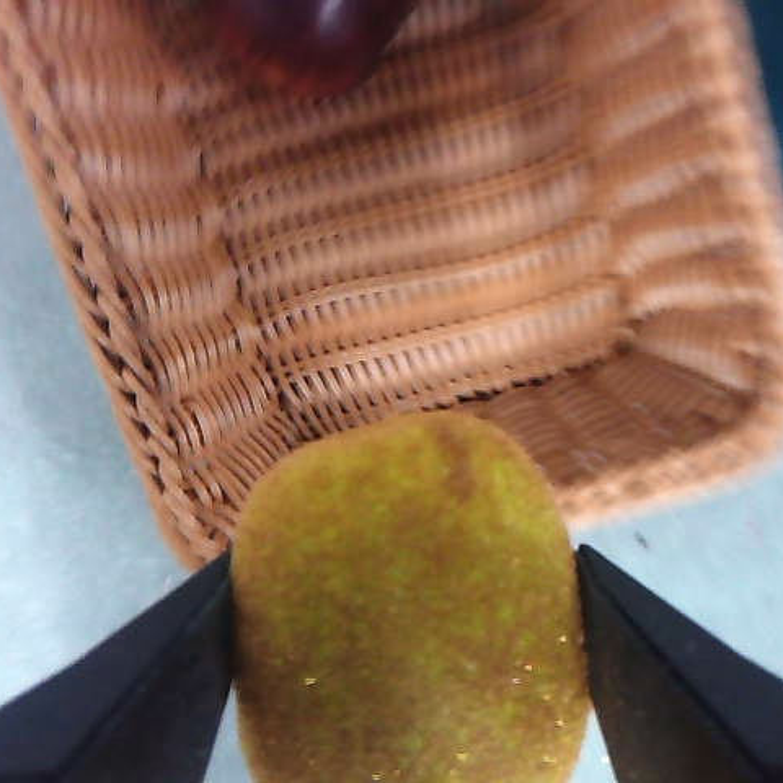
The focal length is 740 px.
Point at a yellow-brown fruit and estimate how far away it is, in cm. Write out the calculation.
Position in the image: (411, 602)
Opposite edges: (235, 598), (578, 598)
Size in the image = 578 − 235 = 343 px
Physical size ≈ 5.0 cm
Distance from the camera = focal length × physical size / size in the image = 740 × 5.0 / 343 = 10.8 cm
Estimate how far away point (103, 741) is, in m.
0.077
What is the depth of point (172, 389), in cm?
22.0
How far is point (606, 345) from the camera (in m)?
0.261
